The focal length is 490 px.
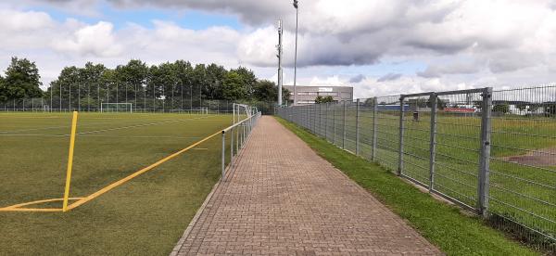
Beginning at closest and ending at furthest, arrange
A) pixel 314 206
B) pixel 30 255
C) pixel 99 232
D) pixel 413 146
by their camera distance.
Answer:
pixel 30 255, pixel 99 232, pixel 314 206, pixel 413 146

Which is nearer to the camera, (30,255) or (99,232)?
(30,255)

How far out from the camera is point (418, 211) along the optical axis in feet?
23.4

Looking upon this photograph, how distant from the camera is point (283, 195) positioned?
845cm

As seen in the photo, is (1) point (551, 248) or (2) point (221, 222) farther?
(2) point (221, 222)

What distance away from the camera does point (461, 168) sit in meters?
8.92

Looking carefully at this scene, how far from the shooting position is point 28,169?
11.1 m

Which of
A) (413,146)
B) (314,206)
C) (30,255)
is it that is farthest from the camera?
(413,146)

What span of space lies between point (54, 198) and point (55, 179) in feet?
6.80

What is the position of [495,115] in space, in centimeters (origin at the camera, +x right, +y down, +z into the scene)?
(289, -17, 654)

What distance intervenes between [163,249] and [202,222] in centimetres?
121

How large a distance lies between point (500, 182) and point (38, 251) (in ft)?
19.8

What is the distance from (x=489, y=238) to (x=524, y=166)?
105 centimetres

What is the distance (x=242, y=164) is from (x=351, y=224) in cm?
639

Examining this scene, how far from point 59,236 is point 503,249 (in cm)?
496

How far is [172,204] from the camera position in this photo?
7.56 meters

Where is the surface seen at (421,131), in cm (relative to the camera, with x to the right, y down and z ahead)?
(273, 6, 938)

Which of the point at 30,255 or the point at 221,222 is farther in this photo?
the point at 221,222

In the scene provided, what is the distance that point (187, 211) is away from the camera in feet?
23.4

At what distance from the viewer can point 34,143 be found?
59.2ft

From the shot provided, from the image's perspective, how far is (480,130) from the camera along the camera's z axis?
6887 millimetres

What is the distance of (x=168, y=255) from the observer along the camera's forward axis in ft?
16.4

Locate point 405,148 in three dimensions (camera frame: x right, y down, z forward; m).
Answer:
(2.78, 0.45, 10.74)
